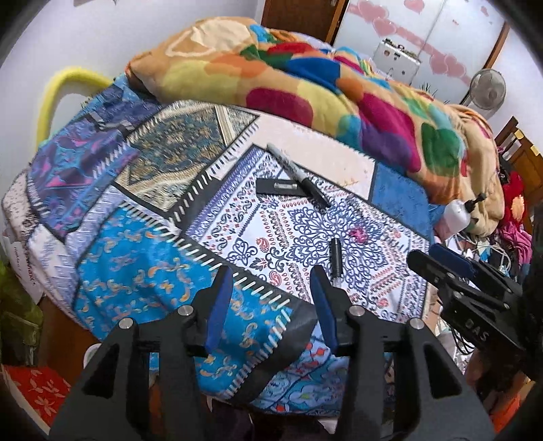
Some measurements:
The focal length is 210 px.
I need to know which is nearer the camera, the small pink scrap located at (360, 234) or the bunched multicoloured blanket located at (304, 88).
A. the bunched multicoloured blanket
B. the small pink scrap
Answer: B
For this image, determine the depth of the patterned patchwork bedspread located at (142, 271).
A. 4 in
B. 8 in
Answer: B
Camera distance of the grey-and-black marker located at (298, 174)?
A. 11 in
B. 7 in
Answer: A
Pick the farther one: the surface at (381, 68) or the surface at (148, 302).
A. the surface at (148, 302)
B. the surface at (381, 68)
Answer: B
